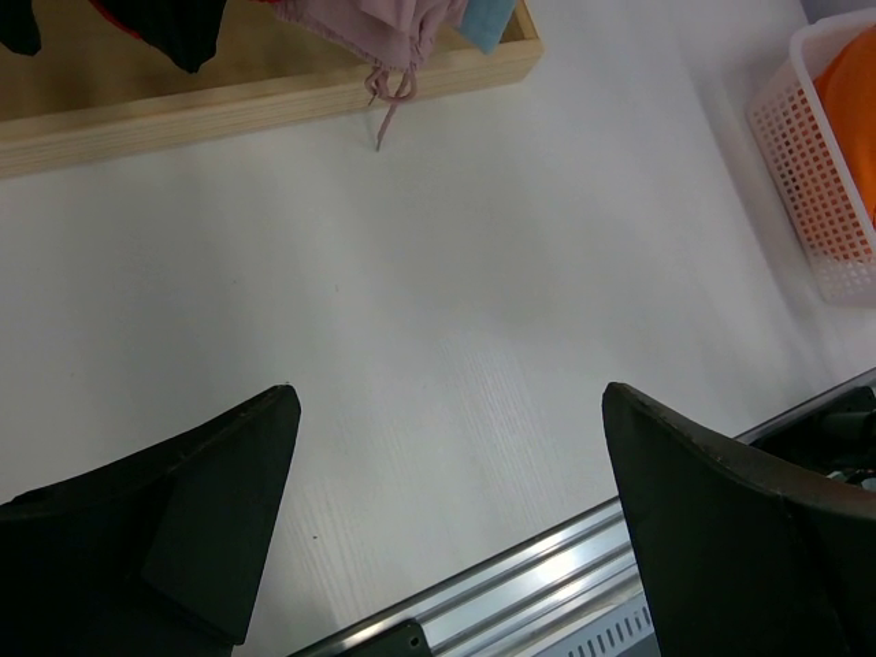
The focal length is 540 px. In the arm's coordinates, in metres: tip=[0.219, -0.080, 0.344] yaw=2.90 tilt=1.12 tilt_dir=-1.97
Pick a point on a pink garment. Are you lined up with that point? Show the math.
Pink garment: at (390, 33)
Going straight down, the gripper lands at: (336, 432)
Error right in the picture ~ 0.001 m
Error up in the picture ~ 0.219 m
Picture right, in the arm's axes = (cos(yaw), sin(yaw)) = (cos(2.90), sin(2.90)) = (-0.971, 0.239)
Picture up, in the arm's axes = (-sin(yaw), cos(yaw)) = (-0.239, -0.971)
Move = error right * picture right + error up * picture up = 0.001 * (-0.971, 0.239) + 0.219 * (-0.239, -0.971) = (-0.053, -0.212) m
Goal = tip + move = (0.219, -0.080) + (-0.053, -0.212) = (0.166, -0.292) m
Distance to move = sqrt((-0.053)**2 + (-0.212)**2) = 0.219 m
Lined up (within 0.02 m)? 0.219 >= 0.02, so no
